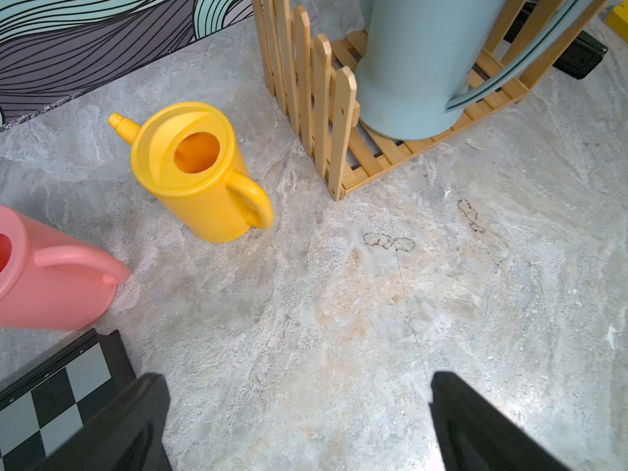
Give the lateral move that would center the gripper on the pink container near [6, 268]. (Unit: centimeters) Answer: 22.9 cm left
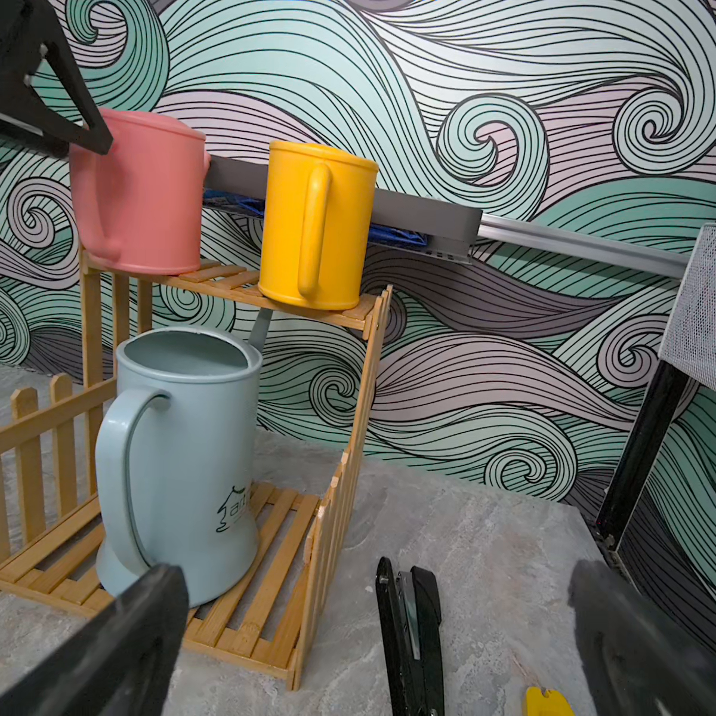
Give the lateral move that would center the gripper on the wooden rack near [259, 596]. (Unit: centimeters) Answer: 10.7 cm left
